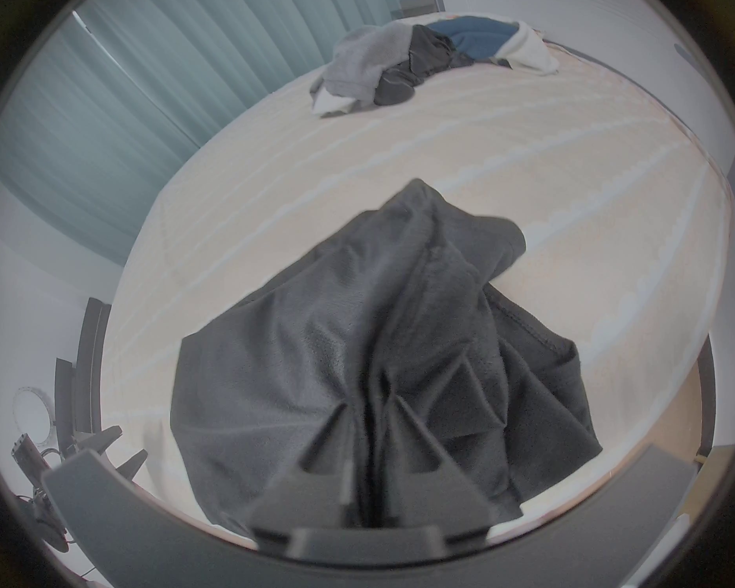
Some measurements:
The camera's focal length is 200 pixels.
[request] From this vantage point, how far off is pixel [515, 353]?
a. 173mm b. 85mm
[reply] b
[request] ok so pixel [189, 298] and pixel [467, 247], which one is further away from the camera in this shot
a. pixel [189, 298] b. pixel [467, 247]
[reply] a
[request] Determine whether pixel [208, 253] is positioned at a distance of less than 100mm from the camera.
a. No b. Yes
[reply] a
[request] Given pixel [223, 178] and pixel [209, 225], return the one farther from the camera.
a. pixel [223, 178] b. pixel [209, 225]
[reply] a
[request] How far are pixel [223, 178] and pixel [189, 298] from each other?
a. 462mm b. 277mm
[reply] b
